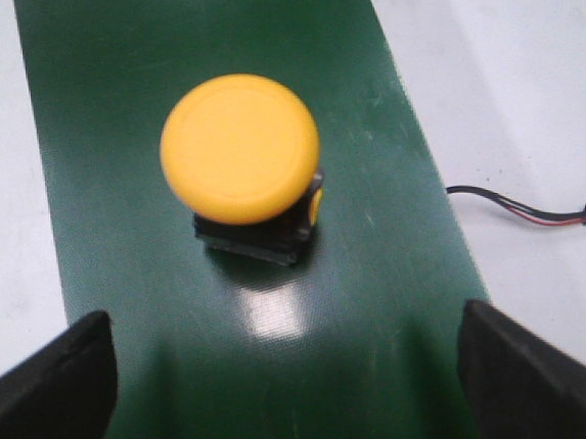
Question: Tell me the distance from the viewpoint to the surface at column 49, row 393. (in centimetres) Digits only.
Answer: 8.5

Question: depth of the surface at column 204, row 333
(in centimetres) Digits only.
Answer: 17.9

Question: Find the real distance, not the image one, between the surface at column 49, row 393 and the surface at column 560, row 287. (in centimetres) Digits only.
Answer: 24.5

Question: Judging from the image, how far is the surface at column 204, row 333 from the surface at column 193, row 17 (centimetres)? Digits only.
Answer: 13.1

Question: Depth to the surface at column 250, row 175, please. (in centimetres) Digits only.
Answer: 11.6

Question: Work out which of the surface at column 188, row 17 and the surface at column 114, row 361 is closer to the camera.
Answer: surface at column 114, row 361

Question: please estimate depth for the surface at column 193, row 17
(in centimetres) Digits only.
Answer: 21.3

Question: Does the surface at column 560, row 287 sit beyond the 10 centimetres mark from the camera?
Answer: yes

